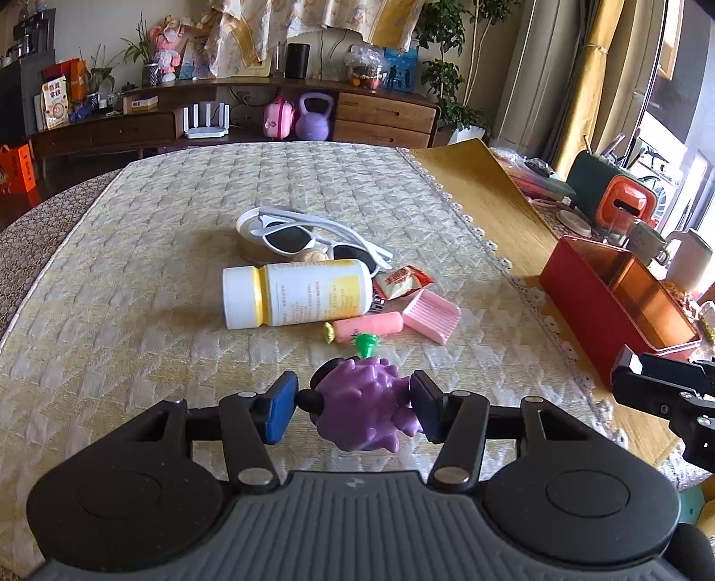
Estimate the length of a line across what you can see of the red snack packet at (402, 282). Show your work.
Actual size ≈ 2.5 cm
Endpoints: (399, 268), (406, 296)
Size in pixels = sqrt((406 - 399)^2 + (296 - 268)^2) = 29 px
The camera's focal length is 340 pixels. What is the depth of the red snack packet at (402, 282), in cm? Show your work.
Depth = focal length * actual size / size in pixels = 340 * 2.5 / 29 = 29.3 cm
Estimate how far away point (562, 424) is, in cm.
7.5
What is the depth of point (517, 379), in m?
0.246
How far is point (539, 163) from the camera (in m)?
0.598
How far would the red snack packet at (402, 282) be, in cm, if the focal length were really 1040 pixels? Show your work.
Depth = focal length * actual size / size in pixels = 1040 * 2.5 / 29 = 89.7 cm
